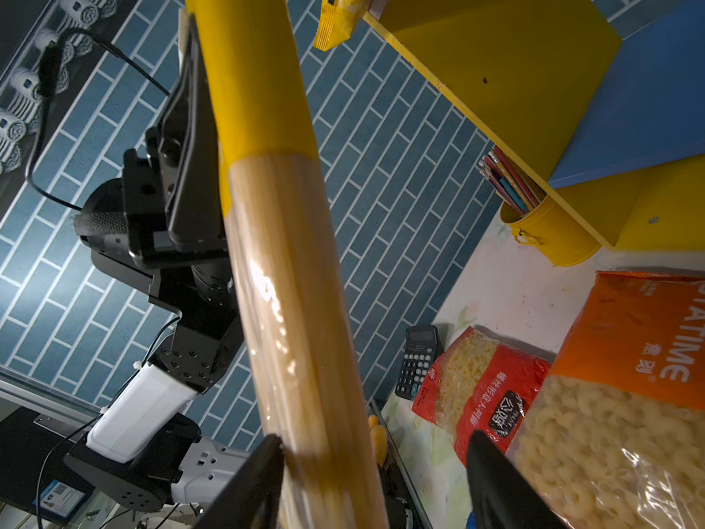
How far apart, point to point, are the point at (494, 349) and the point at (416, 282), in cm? 32.9 cm
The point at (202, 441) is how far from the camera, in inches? 15.9 in
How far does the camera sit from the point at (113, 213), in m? 0.198 m
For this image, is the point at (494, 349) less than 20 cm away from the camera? no
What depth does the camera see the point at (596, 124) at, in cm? 32.7 cm
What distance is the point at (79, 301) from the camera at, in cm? 62.2 cm
